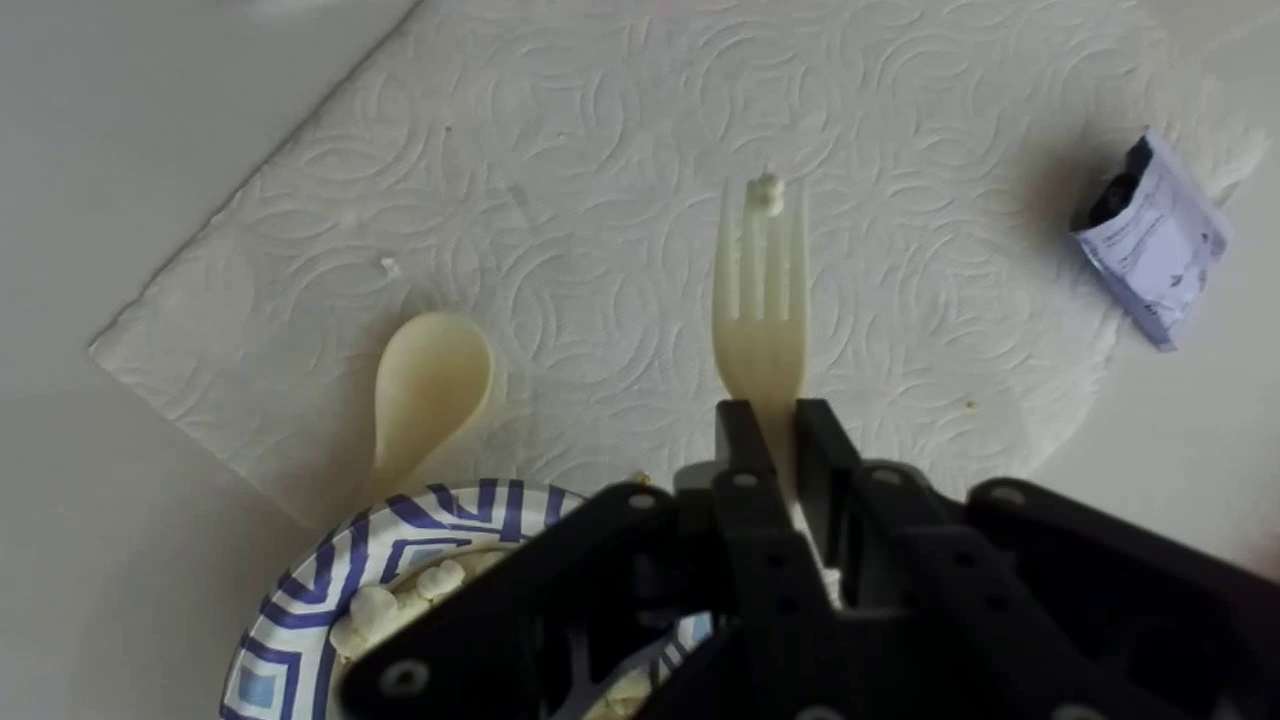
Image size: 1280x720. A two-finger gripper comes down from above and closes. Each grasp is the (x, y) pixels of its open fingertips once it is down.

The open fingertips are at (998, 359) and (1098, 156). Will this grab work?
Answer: No

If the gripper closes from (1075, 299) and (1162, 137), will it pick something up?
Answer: Yes

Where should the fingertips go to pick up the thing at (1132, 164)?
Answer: [[1089, 306], [1178, 140]]

